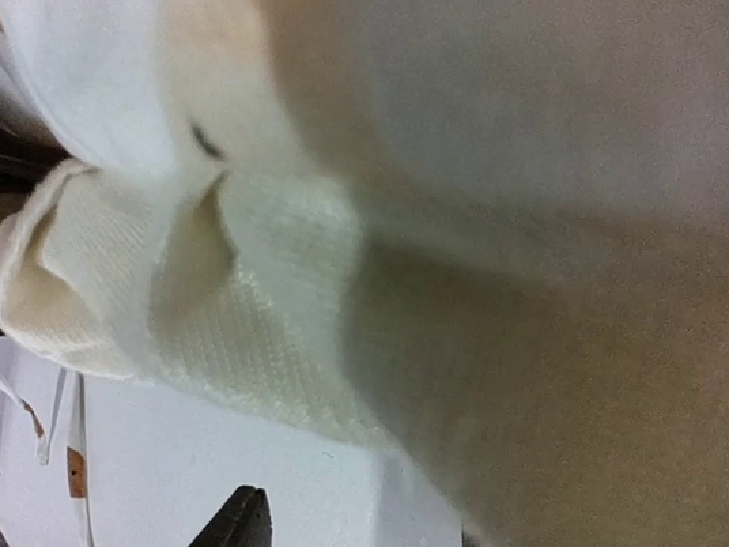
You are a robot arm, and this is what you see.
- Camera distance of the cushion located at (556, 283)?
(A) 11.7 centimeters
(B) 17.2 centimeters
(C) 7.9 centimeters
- (A)
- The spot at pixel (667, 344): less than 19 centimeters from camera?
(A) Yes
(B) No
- (A)
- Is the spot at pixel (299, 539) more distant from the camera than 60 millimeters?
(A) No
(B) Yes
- (B)
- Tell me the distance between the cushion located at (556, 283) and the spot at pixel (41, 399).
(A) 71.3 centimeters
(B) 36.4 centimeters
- (B)
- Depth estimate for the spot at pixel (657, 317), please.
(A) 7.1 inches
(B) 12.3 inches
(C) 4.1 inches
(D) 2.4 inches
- (C)
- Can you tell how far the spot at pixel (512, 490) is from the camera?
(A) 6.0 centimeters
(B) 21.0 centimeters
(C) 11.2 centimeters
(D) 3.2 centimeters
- (C)
